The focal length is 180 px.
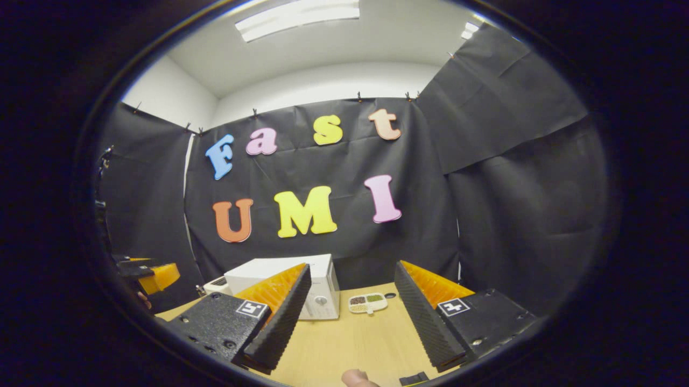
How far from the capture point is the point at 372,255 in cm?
90.4

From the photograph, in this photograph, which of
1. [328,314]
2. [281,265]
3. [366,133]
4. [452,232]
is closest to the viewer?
[328,314]

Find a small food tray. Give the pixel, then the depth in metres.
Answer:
[367, 302], 0.610 metres

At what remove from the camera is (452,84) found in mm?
630

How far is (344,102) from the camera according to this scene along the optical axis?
105.7cm

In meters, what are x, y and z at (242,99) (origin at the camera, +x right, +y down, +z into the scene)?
(-1.020, -1.091, 1.191)

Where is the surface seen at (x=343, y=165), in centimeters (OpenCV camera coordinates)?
(-2.0, -20.9, 100.1)

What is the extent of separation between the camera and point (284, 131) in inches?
40.26

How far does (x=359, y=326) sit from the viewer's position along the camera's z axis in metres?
0.44

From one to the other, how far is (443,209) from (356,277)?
0.68m

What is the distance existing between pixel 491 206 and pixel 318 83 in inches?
66.19

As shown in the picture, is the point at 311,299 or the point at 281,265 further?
the point at 281,265

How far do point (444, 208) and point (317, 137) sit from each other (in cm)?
92.1

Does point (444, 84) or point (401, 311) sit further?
point (444, 84)

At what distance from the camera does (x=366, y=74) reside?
1.25 metres

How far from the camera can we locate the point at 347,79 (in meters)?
1.25

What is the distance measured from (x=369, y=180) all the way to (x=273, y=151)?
0.64 metres

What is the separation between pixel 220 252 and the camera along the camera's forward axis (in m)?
0.81
